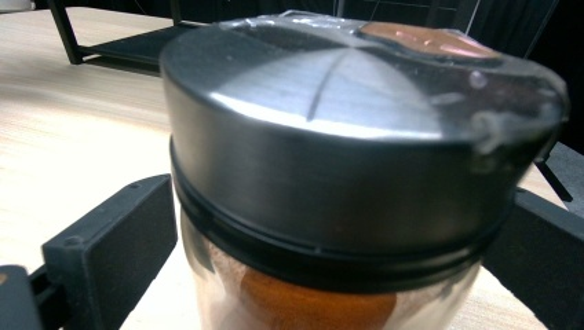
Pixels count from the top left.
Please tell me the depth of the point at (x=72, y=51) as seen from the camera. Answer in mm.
approximately 415 millimetres
